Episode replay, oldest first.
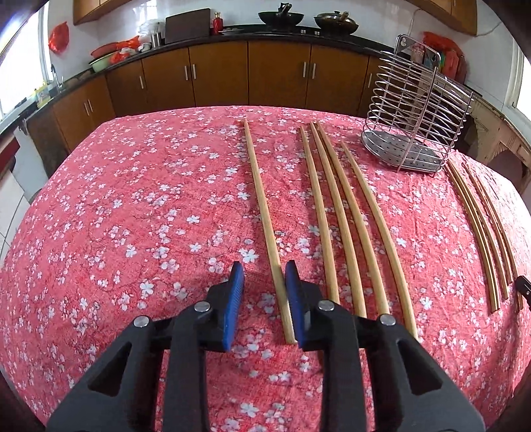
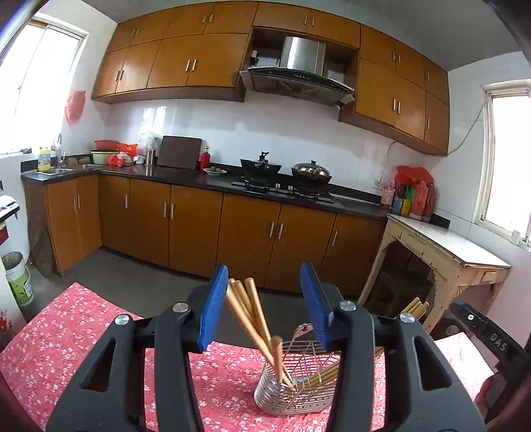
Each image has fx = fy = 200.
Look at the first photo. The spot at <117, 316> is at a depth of one hundred two millimetres.
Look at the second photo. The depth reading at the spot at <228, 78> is one thousand two hundred seventy-four millimetres.
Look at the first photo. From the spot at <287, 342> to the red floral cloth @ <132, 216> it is one hundred sixty-one millimetres.
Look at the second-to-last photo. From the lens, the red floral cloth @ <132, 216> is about one hundred fifty-eight millimetres away.
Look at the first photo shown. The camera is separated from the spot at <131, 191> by one hundred seventy-eight millimetres.
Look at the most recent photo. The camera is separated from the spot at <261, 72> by one thousand one hundred ninety-six millimetres.
